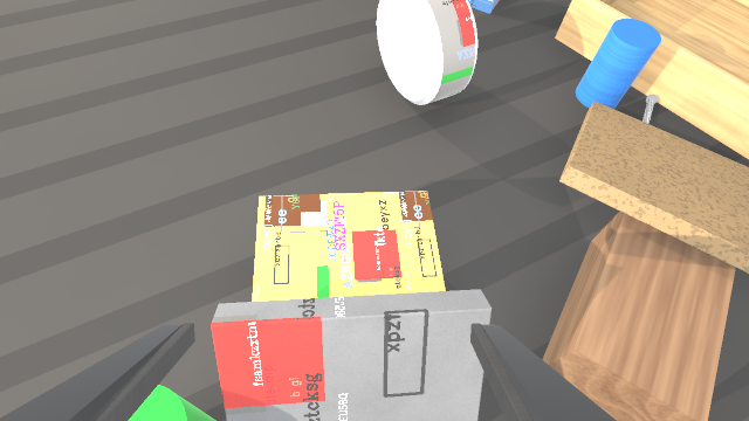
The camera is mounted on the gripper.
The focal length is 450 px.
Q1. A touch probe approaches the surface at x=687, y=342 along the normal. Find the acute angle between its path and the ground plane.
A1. 90 degrees.

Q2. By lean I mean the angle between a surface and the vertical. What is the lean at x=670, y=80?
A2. 0 degrees.

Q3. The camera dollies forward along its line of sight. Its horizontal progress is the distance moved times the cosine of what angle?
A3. 57 degrees.

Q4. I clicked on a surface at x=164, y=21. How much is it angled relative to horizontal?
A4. 0 degrees.

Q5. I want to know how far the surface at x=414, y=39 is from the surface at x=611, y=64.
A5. 14.5cm.

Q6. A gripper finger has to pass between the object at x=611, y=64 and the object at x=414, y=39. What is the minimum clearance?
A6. 9.9cm.

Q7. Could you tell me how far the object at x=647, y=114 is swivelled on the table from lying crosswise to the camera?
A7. 62 degrees.

